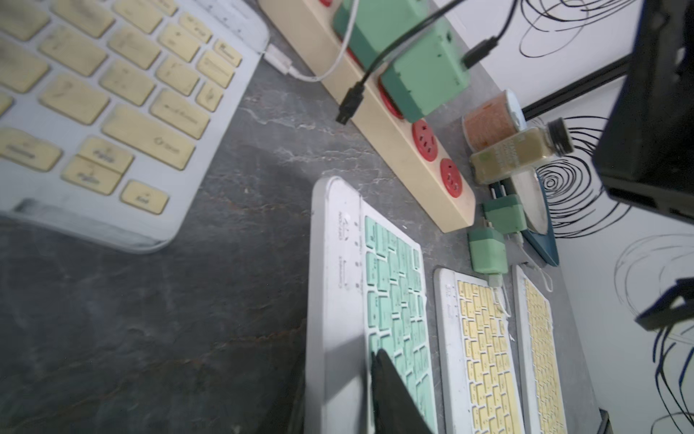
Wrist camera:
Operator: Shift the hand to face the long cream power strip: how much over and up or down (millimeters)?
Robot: Left by 28 mm and up by 126 mm
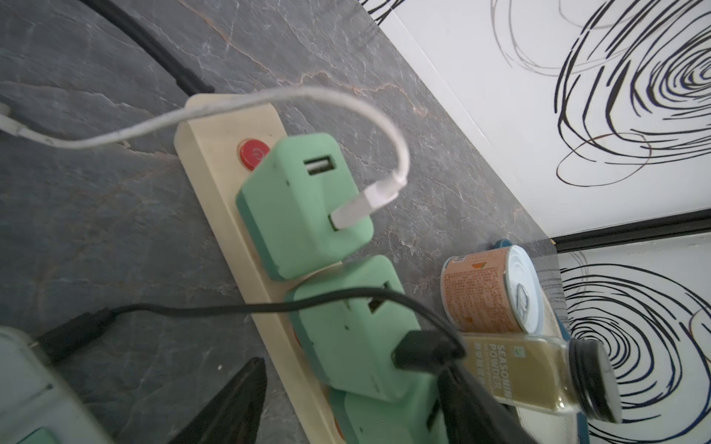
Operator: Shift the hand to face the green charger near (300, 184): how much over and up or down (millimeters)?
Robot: Left by 17 mm and up by 63 mm
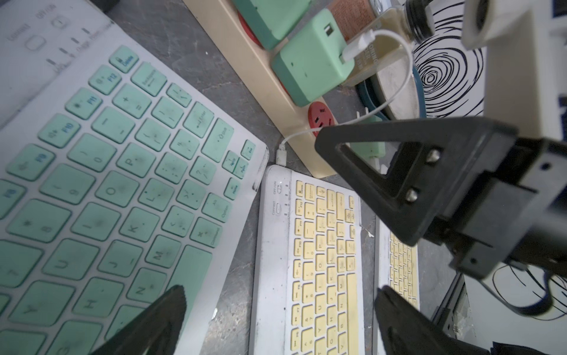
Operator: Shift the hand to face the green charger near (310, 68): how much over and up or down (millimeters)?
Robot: Right by 19 mm and up by 90 mm
